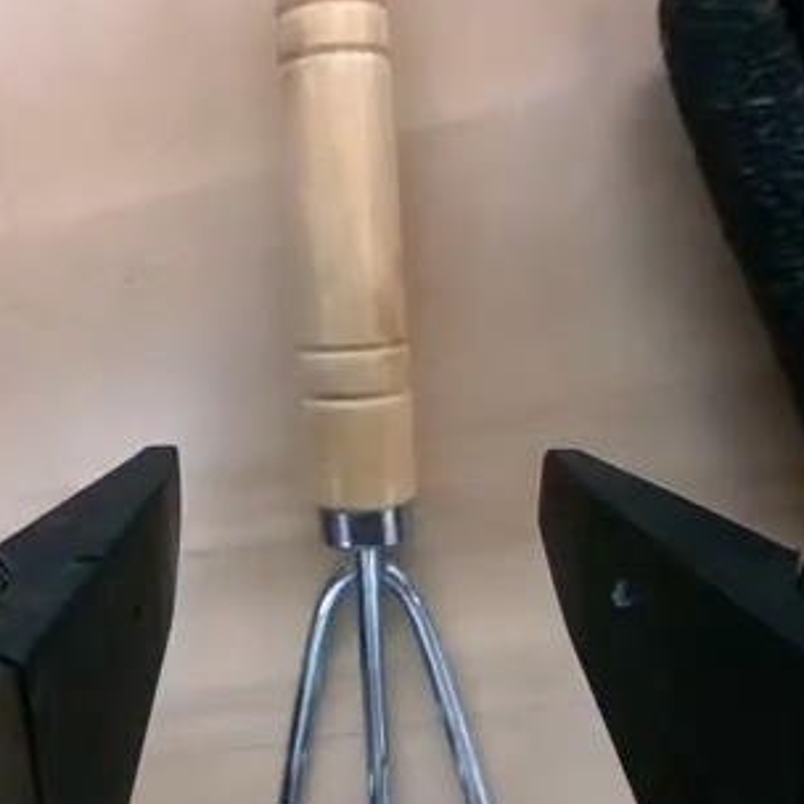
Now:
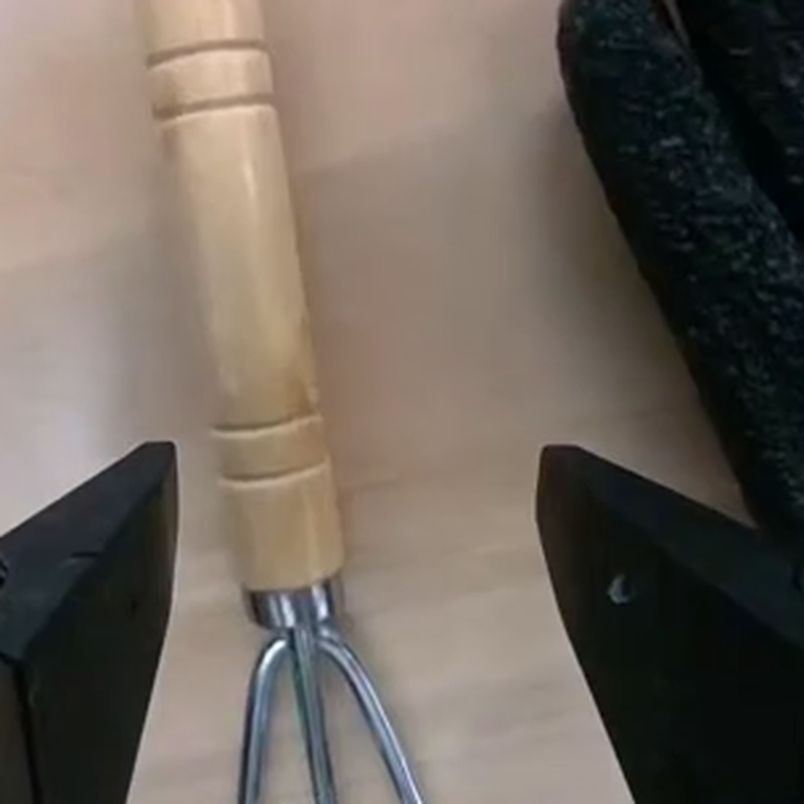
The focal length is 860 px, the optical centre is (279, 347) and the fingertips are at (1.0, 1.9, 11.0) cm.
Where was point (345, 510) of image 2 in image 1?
[424, 443]
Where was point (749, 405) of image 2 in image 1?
out of view
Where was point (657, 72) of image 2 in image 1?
[752, 34]
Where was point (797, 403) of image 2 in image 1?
out of view
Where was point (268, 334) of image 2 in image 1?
[364, 263]
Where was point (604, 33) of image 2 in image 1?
out of view
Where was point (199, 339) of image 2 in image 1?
[300, 269]
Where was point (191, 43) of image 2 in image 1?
out of view
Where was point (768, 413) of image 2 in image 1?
out of view
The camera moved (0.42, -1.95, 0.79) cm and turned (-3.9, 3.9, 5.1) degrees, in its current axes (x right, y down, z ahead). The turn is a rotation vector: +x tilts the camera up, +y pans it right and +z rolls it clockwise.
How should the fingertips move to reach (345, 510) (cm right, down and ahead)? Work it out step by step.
In image 1: (424, 443)
Lens distortion: small
Corrected for the turn = (424, 443) rotated by (3.9, -3.9, -5.1) degrees = (369, 373)
Shift in y = 373 - 510 = -137 px
Pixels from centre = 373 - 347 = 26 px
Depth = (focal length · move down - pixels from centre · move ahead) / shift = (860 · (-1.95) - 26 · 0.79) / (-137) = (-1677 - 20.54) / (-137) = -1697.54 / (-137) = 12.4 cm
Right of the camera = (x - centre x) · depth / focal length = (345 - 279) · 12.4 / 860 = 1.0 cm
Down from the camera = (y - centre y) · depth / focal length = (510 - 347) · 12.4 / 860 = 2.4 cm
Offset = (right, down, depth) - fingertips = (1.0, 2.4, 12.4) - (1.0, 1.9, 11.0) = (0.0, 0.5, 1.4) cm
Between the fingers? maybe
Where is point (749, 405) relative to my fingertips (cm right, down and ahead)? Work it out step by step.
In image 1: out of view, so can't triangulate
Depth by eye ≈ 10.8 cm
Right of the camera = (x - centre x) · depth / focal length = (749 - 279) · 10.8 / 860 = 5.9 cm
Down from the camera = (y - centre y) · depth / focal length = (405 - 347) · 10.8 / 860 = 0.7 cm
Offset = (right, down, depth) - fingertips = (5.9, 0.7, 10.8) - (1.0, 1.9, 11.0) = (4.9, -1.2, -0.2) cm
Between the fingers? maybe
